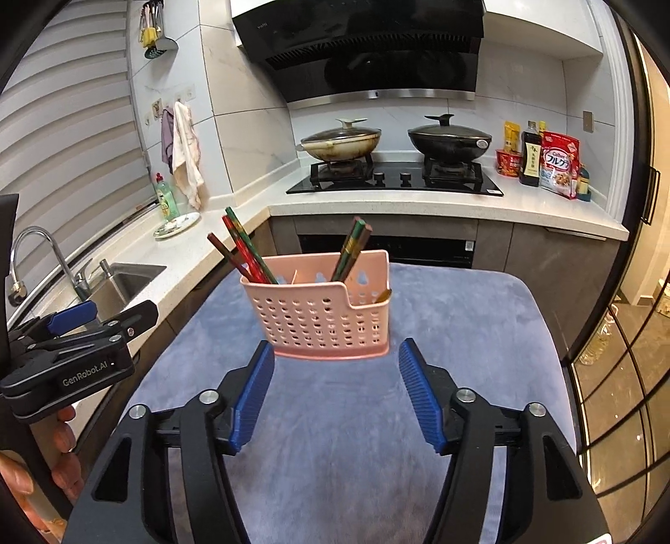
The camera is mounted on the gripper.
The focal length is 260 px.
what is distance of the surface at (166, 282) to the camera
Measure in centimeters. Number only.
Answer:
51.9
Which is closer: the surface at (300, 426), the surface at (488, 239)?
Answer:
surface at (300, 426)
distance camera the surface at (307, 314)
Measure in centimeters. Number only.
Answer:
32.7
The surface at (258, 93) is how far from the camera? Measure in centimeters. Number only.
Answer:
87.1
